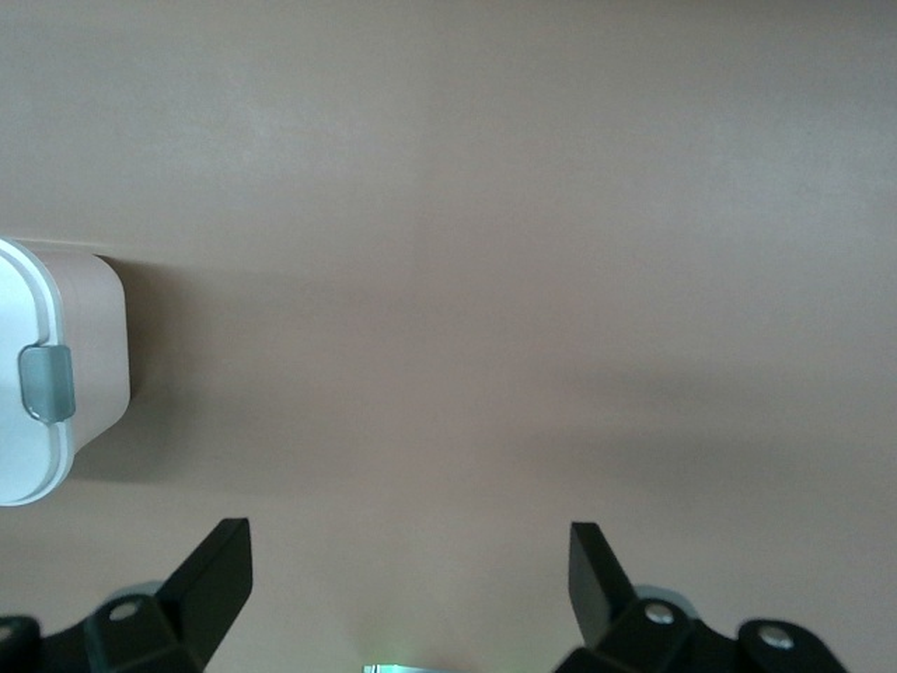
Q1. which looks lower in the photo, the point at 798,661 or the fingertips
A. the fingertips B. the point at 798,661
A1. B. the point at 798,661

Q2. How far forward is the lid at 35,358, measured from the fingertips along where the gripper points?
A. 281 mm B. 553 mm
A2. A. 281 mm

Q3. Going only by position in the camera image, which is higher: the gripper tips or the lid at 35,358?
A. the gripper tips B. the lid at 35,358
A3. B. the lid at 35,358

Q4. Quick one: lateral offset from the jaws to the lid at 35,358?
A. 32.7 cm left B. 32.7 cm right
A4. A. 32.7 cm left

